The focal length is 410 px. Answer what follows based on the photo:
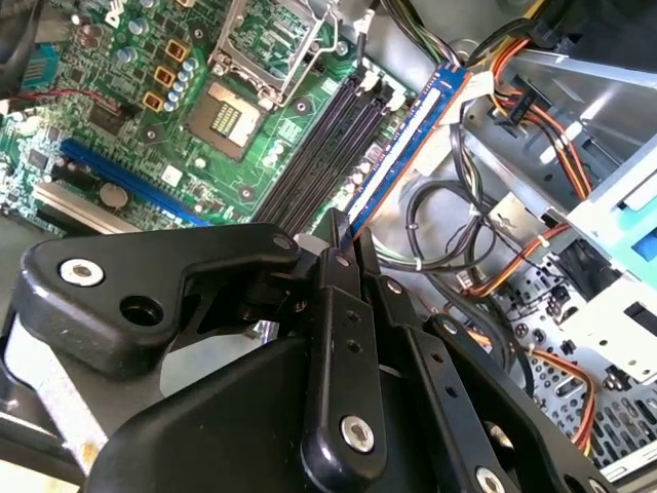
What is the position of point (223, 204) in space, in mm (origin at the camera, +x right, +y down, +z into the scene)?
(-78, -31, 305)

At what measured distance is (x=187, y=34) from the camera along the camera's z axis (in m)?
0.248

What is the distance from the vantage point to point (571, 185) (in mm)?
292

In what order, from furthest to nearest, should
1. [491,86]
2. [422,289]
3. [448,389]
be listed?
[422,289], [491,86], [448,389]

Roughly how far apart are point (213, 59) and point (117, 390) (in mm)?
239

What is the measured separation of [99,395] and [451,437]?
5.7cm

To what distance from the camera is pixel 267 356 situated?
0.257ft

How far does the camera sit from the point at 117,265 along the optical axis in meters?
0.074

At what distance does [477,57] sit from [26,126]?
0.301 metres

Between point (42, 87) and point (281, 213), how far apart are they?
0.583 feet

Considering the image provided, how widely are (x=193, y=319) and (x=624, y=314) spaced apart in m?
0.171

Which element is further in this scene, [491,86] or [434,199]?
[434,199]

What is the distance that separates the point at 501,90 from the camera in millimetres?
243

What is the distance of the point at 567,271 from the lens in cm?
29.9

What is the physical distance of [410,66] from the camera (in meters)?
0.262

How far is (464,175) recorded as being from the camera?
0.247m

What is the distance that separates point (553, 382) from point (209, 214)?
0.270 meters

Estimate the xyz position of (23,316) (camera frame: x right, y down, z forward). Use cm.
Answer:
(-5.0, 1.2, 6.5)

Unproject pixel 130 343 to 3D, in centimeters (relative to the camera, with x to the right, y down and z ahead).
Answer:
(-3.0, 1.5, 6.3)

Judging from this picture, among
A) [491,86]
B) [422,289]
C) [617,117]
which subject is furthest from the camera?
[422,289]

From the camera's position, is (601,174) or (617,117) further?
(601,174)

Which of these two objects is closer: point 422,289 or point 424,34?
point 424,34

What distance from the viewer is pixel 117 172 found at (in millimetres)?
290
